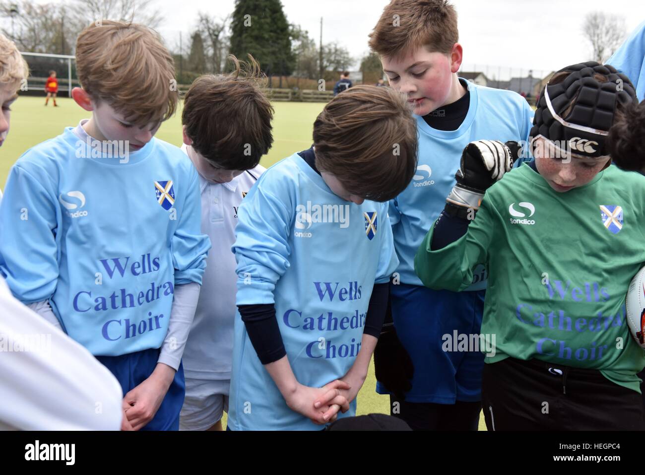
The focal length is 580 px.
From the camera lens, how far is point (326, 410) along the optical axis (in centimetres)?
192

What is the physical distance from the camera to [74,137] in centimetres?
186

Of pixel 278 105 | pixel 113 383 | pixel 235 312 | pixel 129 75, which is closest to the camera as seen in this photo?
pixel 113 383

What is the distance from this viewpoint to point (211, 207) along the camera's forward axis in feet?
7.63

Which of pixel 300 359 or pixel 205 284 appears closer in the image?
pixel 300 359

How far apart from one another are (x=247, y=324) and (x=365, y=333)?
1.59 feet

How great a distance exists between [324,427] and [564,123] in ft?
4.14

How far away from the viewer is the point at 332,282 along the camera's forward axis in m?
1.93

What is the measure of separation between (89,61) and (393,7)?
46.9 inches

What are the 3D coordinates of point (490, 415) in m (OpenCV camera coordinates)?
(0.60, 0.63, 2.07)

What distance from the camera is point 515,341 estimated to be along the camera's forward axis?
6.42 ft

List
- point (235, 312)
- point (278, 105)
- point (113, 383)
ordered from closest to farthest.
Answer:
point (113, 383) → point (235, 312) → point (278, 105)

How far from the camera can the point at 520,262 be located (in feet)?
6.46

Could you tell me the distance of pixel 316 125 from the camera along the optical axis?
6.28ft

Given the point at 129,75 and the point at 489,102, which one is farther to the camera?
the point at 489,102

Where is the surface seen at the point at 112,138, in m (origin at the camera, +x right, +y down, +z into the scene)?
(-0.68, -0.32, 1.88)

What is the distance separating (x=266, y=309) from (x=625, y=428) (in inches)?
47.5

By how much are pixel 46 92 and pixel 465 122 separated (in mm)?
27579

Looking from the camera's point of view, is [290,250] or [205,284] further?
[205,284]

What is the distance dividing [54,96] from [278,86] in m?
14.6

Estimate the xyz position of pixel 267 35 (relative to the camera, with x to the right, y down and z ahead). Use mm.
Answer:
(-3554, -12942, 37250)

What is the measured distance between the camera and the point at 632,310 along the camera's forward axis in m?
1.87

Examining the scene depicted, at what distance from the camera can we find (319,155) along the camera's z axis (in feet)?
6.22
